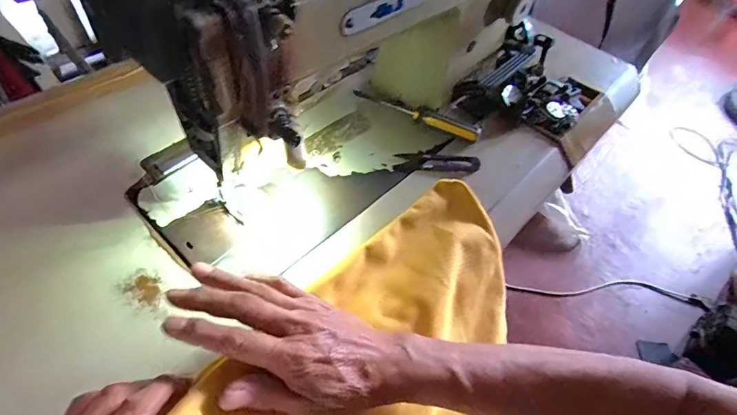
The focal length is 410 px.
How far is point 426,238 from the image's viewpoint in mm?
410

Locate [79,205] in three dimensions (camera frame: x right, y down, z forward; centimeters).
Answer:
(-29.3, -0.2, 41.4)

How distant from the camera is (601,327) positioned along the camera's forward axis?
1217 mm

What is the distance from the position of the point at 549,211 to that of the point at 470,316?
107.5 cm

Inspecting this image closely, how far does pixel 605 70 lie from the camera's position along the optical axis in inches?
25.83

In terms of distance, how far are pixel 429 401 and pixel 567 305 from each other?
109.8 cm

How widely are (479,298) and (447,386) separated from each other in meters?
0.143

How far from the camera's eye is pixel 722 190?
1.636 m

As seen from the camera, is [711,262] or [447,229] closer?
[447,229]

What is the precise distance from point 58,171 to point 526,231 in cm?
126.2

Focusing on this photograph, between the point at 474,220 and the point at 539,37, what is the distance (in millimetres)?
332

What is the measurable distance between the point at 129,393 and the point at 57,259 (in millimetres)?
220

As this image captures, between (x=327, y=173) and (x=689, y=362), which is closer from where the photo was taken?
(x=327, y=173)

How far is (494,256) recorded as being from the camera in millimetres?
430

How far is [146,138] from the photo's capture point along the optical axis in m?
0.457

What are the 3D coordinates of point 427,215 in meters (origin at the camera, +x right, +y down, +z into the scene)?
(0.060, 0.008, 0.419)

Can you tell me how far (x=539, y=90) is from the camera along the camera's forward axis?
0.564 meters

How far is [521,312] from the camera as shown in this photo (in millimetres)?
1151

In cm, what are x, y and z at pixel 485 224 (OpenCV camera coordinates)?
(12.4, 1.8, 43.0)

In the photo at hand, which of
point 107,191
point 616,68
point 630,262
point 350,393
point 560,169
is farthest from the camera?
point 630,262

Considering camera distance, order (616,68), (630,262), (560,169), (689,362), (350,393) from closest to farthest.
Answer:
1. (350,393)
2. (560,169)
3. (616,68)
4. (689,362)
5. (630,262)

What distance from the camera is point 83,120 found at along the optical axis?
1.560 feet

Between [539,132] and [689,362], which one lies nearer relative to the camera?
[539,132]
